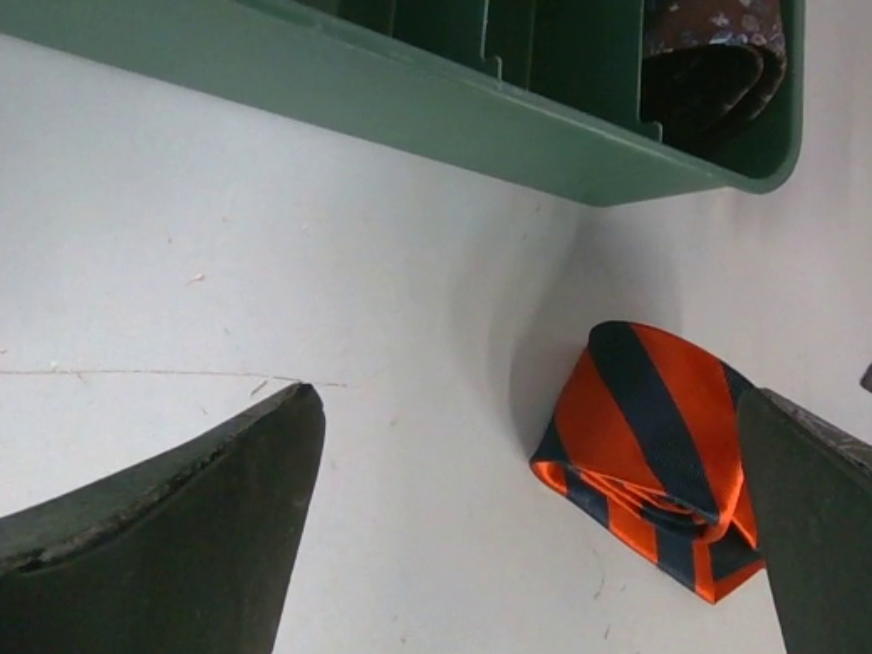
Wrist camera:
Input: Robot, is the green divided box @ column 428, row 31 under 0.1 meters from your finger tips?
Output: no
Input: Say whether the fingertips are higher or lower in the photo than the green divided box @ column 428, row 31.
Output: lower
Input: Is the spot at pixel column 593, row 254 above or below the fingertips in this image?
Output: above
